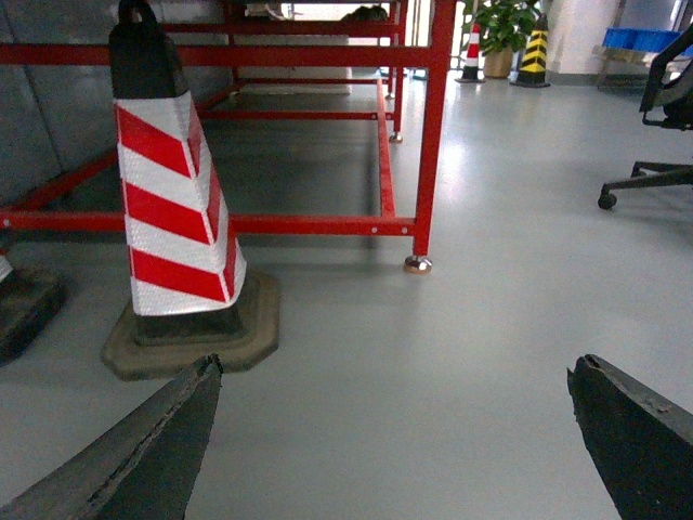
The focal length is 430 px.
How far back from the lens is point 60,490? 6.4 centimeters
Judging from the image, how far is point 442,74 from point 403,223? 38.2 centimeters
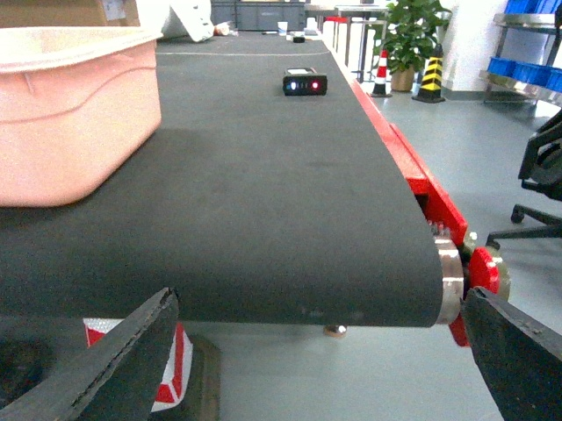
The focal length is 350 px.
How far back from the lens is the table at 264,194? 39.2 centimeters
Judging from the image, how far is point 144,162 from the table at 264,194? 18.1 centimeters
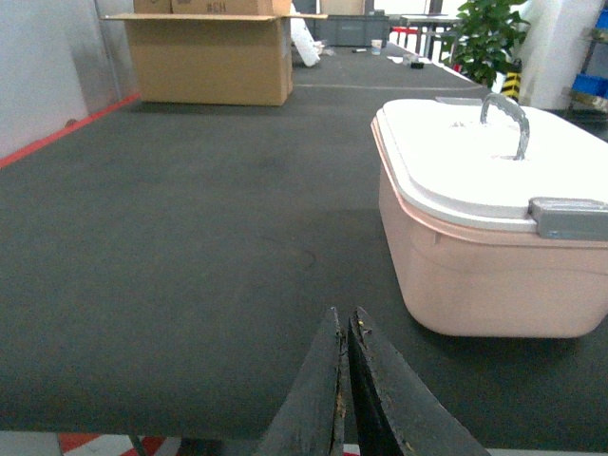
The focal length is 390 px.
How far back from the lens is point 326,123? 104.9 centimeters
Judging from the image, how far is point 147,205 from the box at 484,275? 52.1 centimeters
